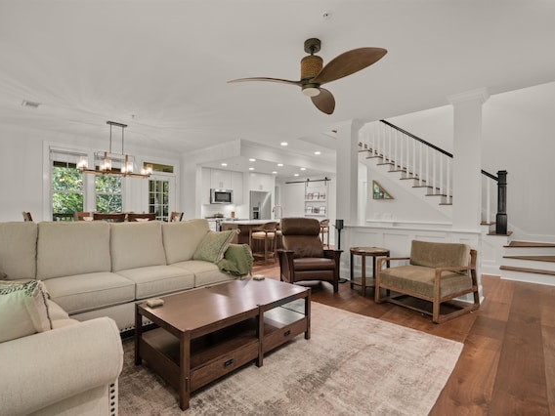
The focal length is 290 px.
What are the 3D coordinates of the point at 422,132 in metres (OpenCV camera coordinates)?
(3.34, -1.75, 6.69)

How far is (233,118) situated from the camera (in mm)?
5018

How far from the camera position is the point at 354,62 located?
6.98 ft

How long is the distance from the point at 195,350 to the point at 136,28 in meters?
2.69

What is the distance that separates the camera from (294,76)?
11.1 feet

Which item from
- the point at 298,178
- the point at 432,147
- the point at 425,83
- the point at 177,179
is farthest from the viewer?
the point at 298,178

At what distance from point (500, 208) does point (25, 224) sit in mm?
6951

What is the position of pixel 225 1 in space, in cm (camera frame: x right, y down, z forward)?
(-39, -154, 213)

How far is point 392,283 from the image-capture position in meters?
3.45

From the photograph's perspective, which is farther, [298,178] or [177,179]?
[298,178]

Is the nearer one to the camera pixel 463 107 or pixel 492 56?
pixel 492 56

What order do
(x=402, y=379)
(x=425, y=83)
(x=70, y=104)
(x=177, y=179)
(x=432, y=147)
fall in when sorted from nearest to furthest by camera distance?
(x=402, y=379) < (x=425, y=83) < (x=70, y=104) < (x=432, y=147) < (x=177, y=179)

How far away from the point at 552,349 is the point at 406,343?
3.84 ft

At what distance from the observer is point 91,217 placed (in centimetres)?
511

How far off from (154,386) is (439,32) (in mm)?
3571

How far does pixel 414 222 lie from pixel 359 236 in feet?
5.62

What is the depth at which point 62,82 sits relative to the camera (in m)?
3.55

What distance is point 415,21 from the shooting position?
7.82 feet

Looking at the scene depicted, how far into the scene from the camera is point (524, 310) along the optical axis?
337cm

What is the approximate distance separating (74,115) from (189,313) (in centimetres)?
465

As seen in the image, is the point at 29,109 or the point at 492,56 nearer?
the point at 492,56

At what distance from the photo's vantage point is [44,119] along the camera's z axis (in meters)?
5.09

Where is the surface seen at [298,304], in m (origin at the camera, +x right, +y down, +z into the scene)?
(0.23, 1.08, 3.22)
